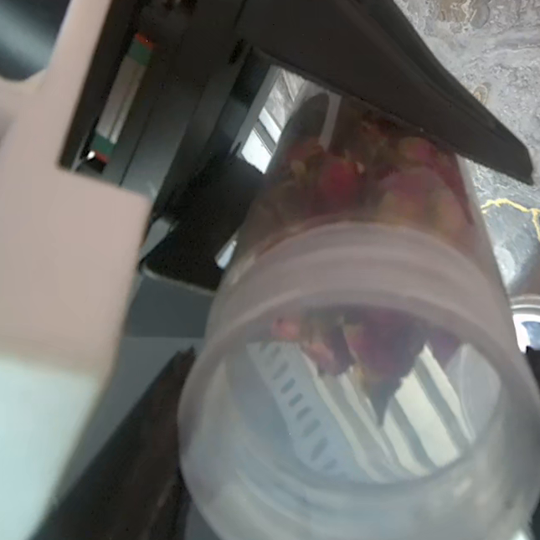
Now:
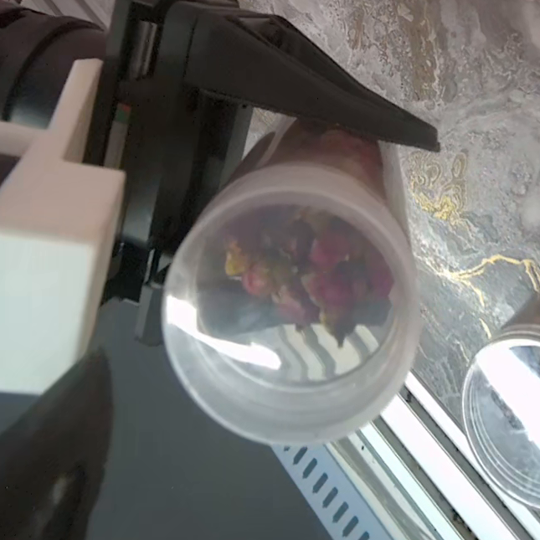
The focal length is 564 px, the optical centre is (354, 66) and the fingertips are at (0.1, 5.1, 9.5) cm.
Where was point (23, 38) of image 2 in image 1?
out of view
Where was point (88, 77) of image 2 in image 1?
out of view
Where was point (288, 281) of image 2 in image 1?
[327, 329]
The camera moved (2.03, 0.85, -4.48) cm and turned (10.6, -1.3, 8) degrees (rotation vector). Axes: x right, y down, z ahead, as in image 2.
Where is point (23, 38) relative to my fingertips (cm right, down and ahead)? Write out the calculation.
Match in image 1: out of view, so can't triangulate
Depth by eye ≈ 19.0 cm
Right of the camera = (x - centre x) · depth / focal length = (23 - 354) · 19.0 / 564 = -11.2 cm
Down from the camera = (y - centre y) · depth / focal length = (38 - 66) · 19.0 / 564 = -0.9 cm
Offset = (right, down, depth) - fingertips = (-11.2, -0.9, 19.0) - (0.1, 5.1, 9.5) = (-11.3, -6.0, 9.5) cm
Is that point where the fingertips would close? no
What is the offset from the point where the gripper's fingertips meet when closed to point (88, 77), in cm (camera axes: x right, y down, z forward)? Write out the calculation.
Match in image 1: out of view, so can't triangulate
Depth by eye ≈ 15.7 cm
Right of the camera = (x - centre x) · depth / focal length = (88 - 354) · 15.7 / 564 = -7.4 cm
Down from the camera = (y - centre y) · depth / focal length = (77 - 66) · 15.7 / 564 = 0.3 cm
Offset = (right, down, depth) - fingertips = (-7.4, 0.3, 15.7) - (0.1, 5.1, 9.5) = (-7.5, -4.8, 6.2) cm
Is that point where the fingertips would close? no
